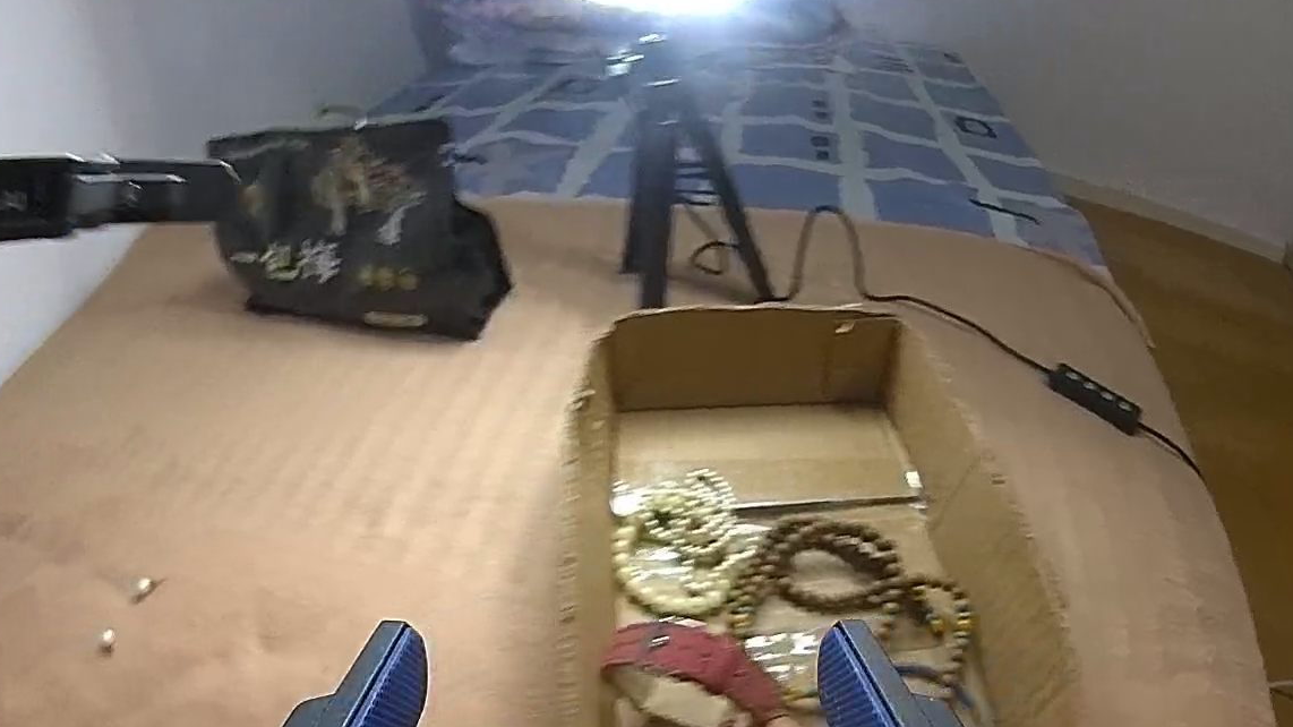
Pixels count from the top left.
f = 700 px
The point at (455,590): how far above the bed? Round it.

0 cm

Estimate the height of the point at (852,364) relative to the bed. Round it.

3 cm

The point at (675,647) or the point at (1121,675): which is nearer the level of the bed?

the point at (1121,675)

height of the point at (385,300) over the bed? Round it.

3 cm

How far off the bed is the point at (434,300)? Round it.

3 cm

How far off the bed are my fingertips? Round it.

15 cm

